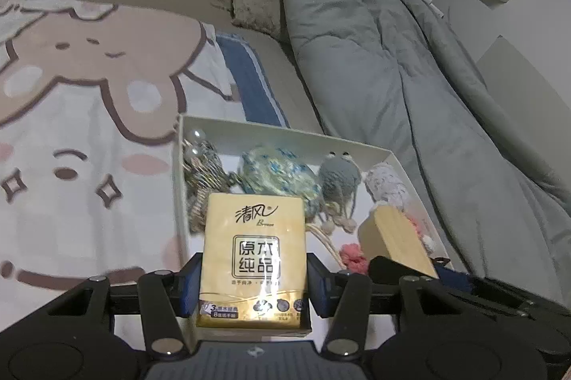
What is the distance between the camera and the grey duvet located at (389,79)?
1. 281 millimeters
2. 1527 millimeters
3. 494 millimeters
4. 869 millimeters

3. 494 millimeters

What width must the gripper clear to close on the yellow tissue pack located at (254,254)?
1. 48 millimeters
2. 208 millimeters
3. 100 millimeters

1. 48 millimeters

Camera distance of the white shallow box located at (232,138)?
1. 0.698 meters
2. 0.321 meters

2. 0.321 meters

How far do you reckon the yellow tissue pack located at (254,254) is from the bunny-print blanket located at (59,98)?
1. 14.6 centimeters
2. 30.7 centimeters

2. 30.7 centimeters

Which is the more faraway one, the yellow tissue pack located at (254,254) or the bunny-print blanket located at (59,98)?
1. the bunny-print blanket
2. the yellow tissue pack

1. the bunny-print blanket

